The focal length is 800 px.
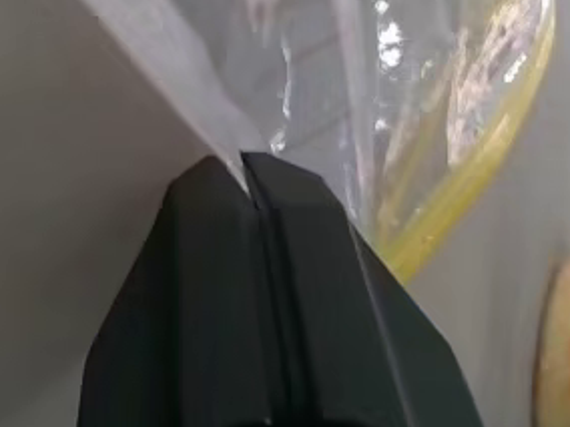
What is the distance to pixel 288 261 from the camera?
0.070m

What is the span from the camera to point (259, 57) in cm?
11.0

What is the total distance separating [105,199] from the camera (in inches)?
3.42

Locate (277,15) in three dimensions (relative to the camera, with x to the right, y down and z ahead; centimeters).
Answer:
(-0.1, -2.9, 11.4)

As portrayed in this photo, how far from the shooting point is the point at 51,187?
8.2cm

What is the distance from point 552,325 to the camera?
1.159ft

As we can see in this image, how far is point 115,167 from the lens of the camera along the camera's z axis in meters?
0.087

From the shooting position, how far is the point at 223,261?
0.225 feet

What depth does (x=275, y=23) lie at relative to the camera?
113 mm

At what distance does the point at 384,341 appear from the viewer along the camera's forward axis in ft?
0.218

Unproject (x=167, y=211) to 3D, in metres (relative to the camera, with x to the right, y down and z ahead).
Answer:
(-0.011, 0.000, 0.076)

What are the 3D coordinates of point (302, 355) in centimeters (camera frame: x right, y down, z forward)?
(0.1, 1.1, 6.4)
